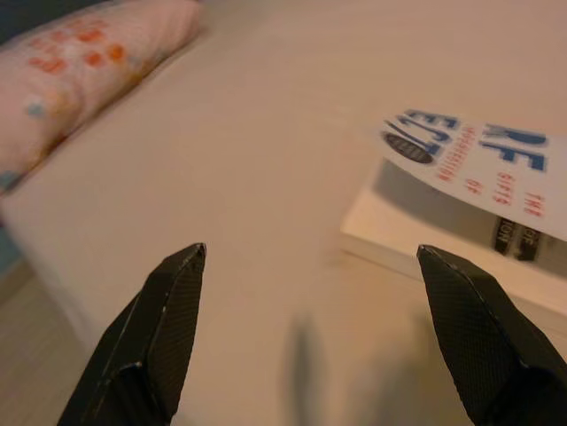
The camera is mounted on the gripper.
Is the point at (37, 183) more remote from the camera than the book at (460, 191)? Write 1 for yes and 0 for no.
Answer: 1
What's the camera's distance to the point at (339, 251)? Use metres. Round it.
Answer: 0.26 metres or so.
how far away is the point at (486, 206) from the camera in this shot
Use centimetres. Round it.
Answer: The camera is 19 centimetres from the point at (486, 206).
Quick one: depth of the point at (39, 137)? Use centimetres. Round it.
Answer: It's about 62 centimetres away.
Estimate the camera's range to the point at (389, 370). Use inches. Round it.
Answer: I'd estimate 8 inches.
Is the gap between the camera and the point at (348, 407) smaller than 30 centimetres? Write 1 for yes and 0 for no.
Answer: 1
